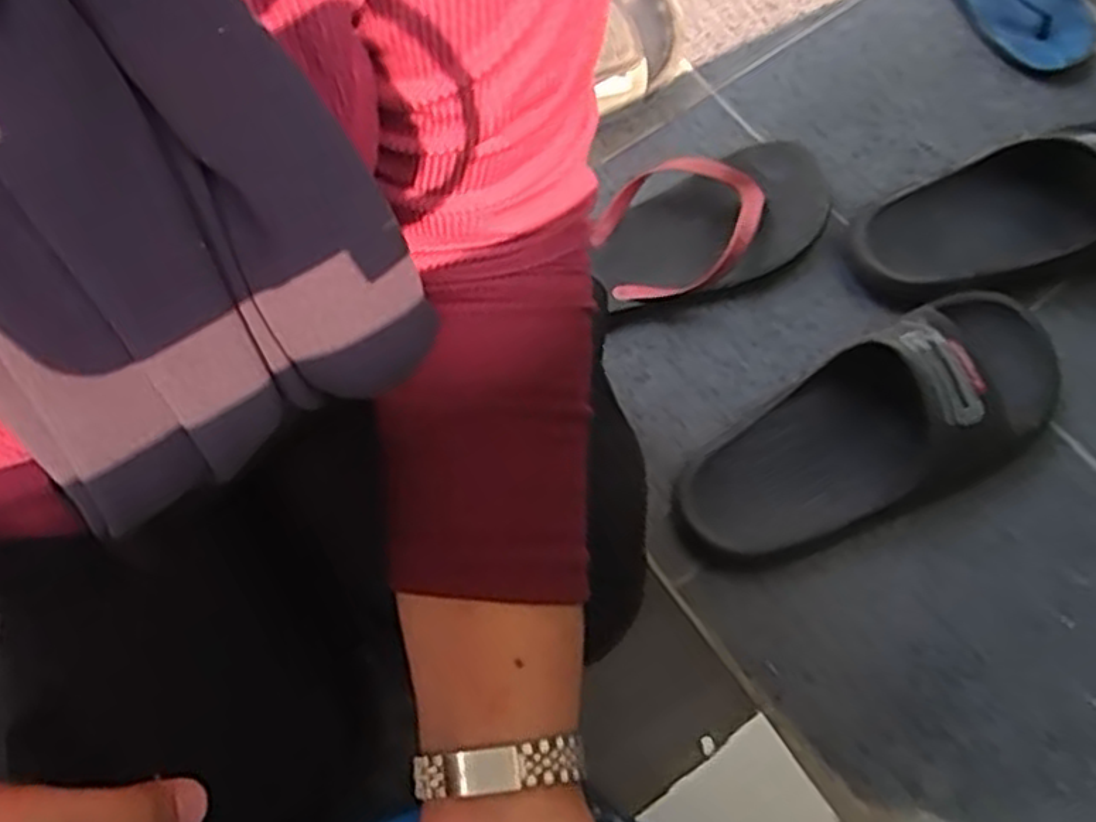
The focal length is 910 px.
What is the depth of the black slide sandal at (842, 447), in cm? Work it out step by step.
Edges: (680, 536), (1049, 337)
Real span ≈ 28.5 cm
Span in the image = √((1049 − 680)² + (536 − 337)²) = 419 px
Depth = focal length × real span ÷ span in the image = 910 × 28.5 ÷ 419 = 61.9 cm
